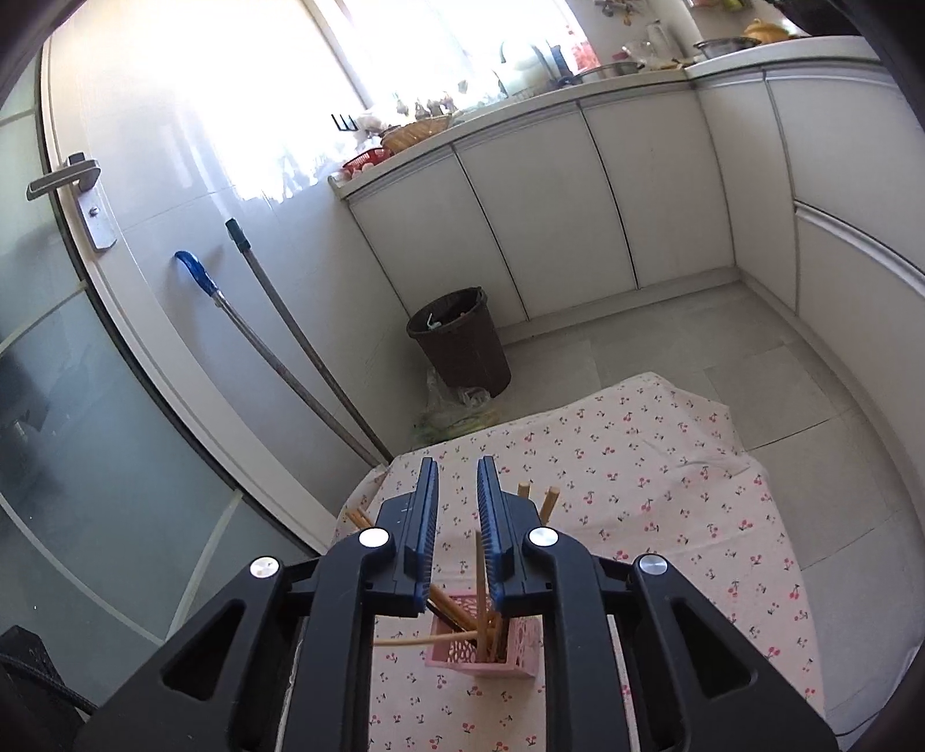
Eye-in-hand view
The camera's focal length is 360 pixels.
From this photo, how wide is the dark bin at <463, 351>? Roughly is fine.
Answer:
Around 216 mm.
How far away does the dark bin at <463, 351> sit from the point where this was shot? Roughly is fine.
Answer:
Around 1007 mm.
What's the depth of the cherry-print cloth in this frame? Roughly is fine.
Answer:
Around 391 mm.
